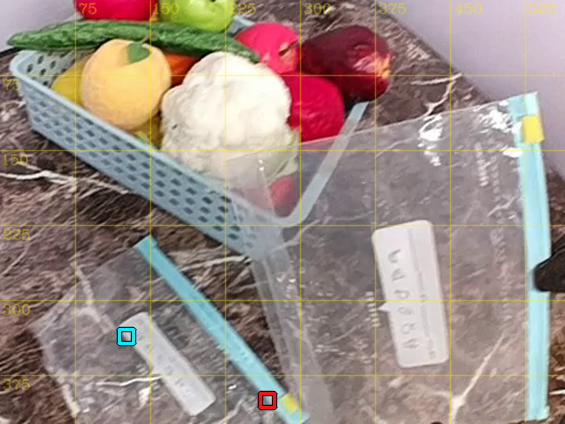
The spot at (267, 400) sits 349 millimeters from the camera.
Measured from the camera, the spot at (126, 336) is 325 millimeters away.
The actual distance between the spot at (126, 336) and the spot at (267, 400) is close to 120 millimeters.
